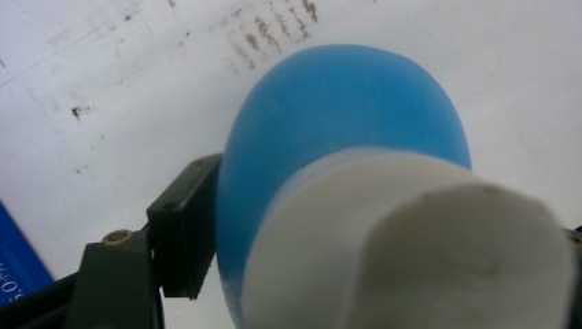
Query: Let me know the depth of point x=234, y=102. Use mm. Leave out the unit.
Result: 212
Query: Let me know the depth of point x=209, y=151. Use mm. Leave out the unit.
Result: 217
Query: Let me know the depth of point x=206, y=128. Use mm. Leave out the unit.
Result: 215
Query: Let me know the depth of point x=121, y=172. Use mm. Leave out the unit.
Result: 218
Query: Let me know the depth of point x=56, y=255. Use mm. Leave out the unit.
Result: 226
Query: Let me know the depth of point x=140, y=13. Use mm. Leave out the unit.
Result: 202
